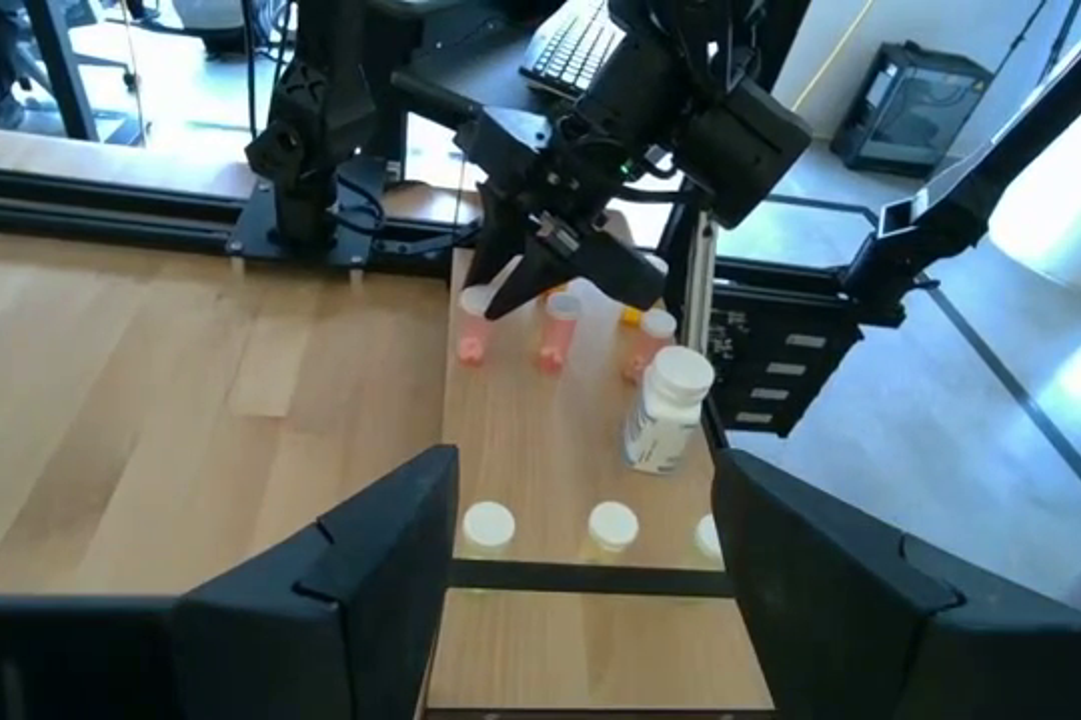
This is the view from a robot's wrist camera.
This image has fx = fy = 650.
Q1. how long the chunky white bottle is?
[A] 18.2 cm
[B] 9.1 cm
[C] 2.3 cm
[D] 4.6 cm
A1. B

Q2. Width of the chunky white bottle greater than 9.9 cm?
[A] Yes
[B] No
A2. B

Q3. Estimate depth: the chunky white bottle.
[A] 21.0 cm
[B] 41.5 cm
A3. B

